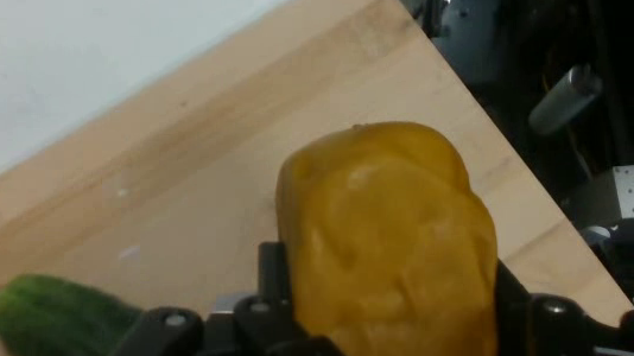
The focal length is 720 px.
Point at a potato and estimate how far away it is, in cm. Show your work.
Pixel: (391, 250)
Edges: (288, 263), (496, 252)
Span in pixels = √((496 − 288)² + (263 − 252)²) = 208 px
Physical span ≈ 4.4 cm
Distance = focal length × physical span ÷ span in pixels = 720 × 4.4 ÷ 208 = 15.2 cm
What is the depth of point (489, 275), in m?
0.152
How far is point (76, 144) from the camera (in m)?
0.308
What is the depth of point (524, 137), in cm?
71.8
